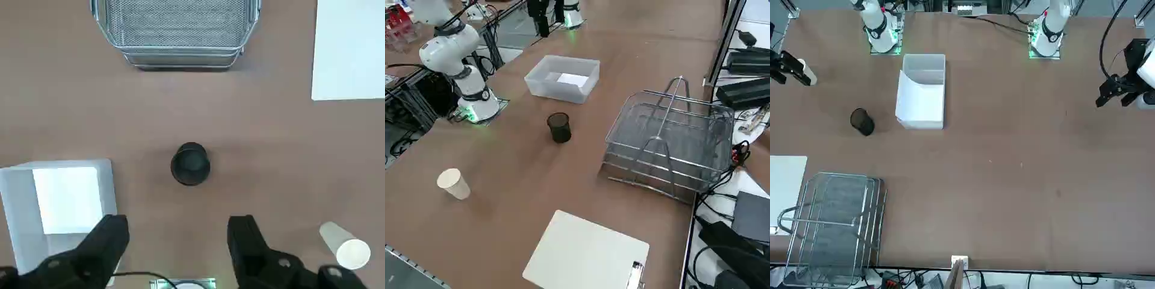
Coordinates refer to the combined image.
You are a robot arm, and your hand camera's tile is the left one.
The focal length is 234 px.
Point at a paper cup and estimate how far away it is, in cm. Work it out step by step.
Pixel: (346, 250)
Edge pixels: (335, 257), (351, 233)
Apparent size = sqrt((351 - 335)^2 + (257 - 233)^2) = 29 px
Real size ≈ 6.9 cm
Distance from the camera = focal length * real size / apparent size = 234 * 6.9 / 29 = 55.7 cm
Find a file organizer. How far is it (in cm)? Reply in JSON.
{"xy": [177, 27], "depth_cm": 55.0}
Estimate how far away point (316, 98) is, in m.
0.585
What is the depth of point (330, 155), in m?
0.614
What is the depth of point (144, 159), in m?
0.625
